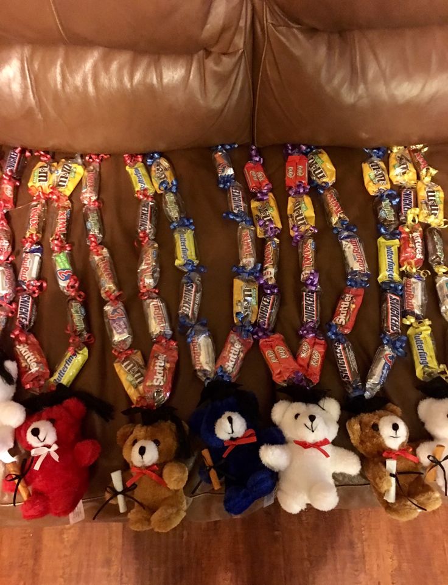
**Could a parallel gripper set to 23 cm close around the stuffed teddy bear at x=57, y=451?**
Yes.

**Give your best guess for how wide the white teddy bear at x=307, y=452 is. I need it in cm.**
13

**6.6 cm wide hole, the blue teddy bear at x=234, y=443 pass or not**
No.

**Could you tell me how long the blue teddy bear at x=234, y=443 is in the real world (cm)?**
17

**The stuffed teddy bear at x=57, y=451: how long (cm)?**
17

